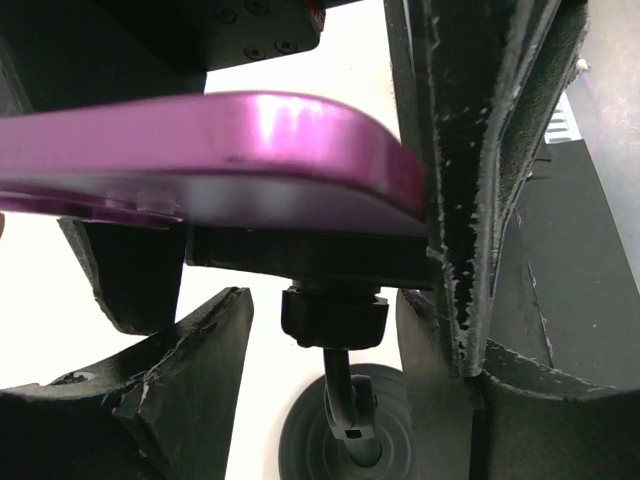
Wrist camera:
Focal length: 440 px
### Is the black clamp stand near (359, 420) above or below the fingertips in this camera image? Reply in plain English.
The black clamp stand near (359, 420) appears below the fingertips in the camera image.

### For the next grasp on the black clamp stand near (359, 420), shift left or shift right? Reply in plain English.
With respect to the fingers, the black clamp stand near (359, 420) is located on the right.

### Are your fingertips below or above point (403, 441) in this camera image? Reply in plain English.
In the camera image, the fingertips are above point (403, 441).

